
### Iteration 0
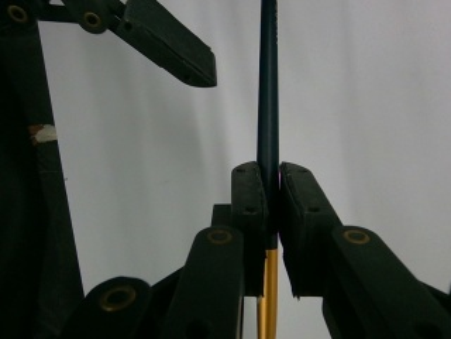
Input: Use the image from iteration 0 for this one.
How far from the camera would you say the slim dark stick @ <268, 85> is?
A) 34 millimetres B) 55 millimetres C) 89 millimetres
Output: C
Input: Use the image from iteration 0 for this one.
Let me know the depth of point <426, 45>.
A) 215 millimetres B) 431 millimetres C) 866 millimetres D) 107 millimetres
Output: A

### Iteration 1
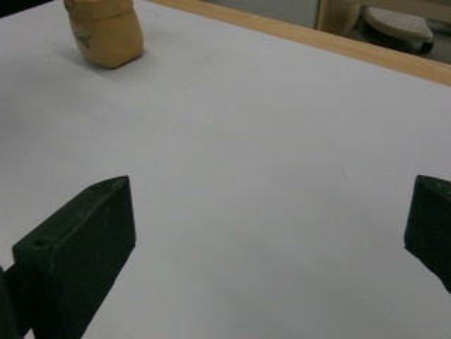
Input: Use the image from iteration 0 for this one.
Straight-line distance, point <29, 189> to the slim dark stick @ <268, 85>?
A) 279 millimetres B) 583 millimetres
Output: A
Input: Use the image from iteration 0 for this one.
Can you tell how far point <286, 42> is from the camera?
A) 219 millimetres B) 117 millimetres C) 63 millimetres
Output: A
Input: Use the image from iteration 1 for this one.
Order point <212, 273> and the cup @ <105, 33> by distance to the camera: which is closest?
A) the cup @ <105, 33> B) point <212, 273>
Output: B
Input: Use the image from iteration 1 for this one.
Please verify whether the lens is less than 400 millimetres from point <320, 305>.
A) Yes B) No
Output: A
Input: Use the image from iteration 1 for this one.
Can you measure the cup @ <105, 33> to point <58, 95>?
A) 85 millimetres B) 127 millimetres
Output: A
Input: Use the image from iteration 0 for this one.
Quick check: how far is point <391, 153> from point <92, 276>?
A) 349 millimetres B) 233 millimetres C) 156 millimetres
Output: B
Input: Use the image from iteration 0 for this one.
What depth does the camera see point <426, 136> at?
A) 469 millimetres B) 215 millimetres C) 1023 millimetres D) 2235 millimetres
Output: B
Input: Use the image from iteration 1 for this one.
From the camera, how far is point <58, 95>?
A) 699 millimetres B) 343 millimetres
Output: B
